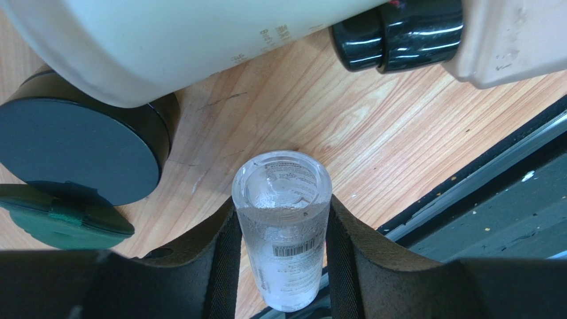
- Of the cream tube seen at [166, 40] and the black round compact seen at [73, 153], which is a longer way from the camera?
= black round compact
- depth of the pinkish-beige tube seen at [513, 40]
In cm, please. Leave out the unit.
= 6.9
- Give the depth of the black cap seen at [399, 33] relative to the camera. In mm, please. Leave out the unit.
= 70
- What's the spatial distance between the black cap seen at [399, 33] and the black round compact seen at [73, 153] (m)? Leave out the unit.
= 0.095
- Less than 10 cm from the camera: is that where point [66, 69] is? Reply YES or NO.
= YES
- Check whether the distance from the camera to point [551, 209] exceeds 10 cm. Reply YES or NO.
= YES
